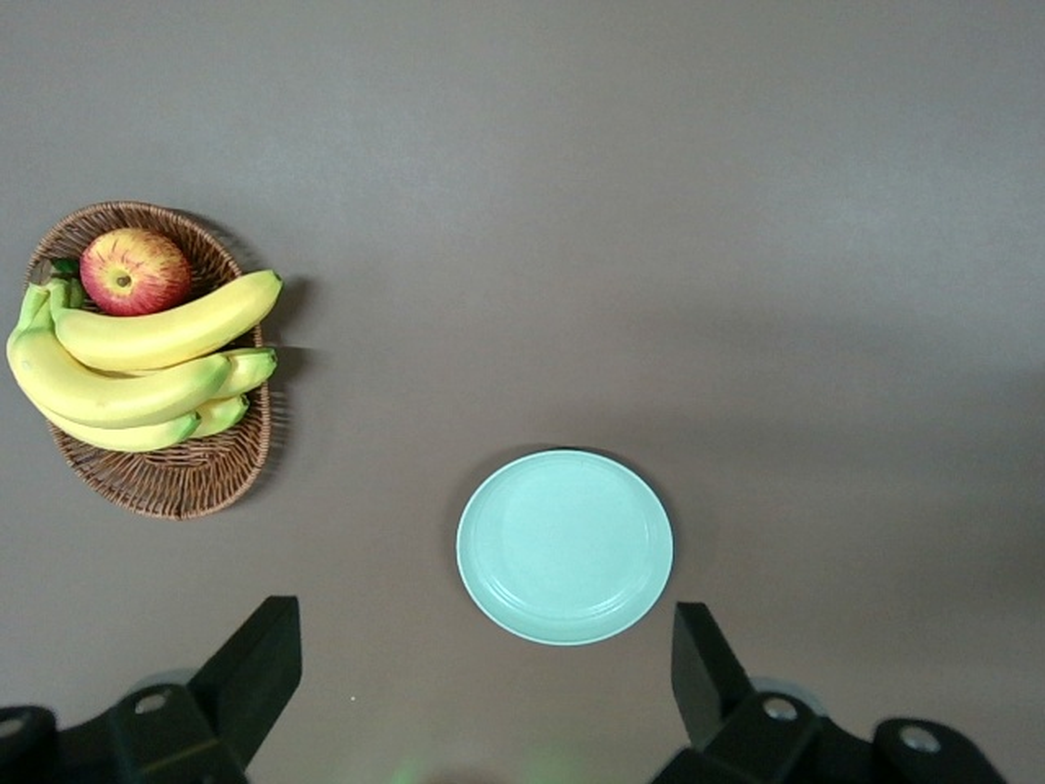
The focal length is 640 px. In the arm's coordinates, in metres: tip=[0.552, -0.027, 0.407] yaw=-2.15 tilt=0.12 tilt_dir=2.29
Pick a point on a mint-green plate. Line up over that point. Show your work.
Mint-green plate: at (564, 534)
Going straight down, the gripper lands at: (531, 373)
Offset right in the image ≈ 0.029 m
Offset up in the image ≈ -0.156 m
Image right, in the arm's axes = (cos(yaw), sin(yaw)) = (cos(-2.15), sin(-2.15)) = (-0.547, -0.837)
Image up, in the arm's axes = (-sin(yaw), cos(yaw)) = (0.837, -0.547)
Move = offset right * image right + offset up * image up = 0.029 * (-0.547, -0.837) + (-0.156) * (0.837, -0.547) = (-0.146, 0.061) m
Goal = tip + move = (0.552, -0.027) + (-0.146, 0.061) = (0.406, 0.034) m
Distance to move = sqrt((-0.146)^2 + 0.061^2) = 0.158 m
Lined up before the move (within 0.02 m)? 0.158 >= 0.02, so no
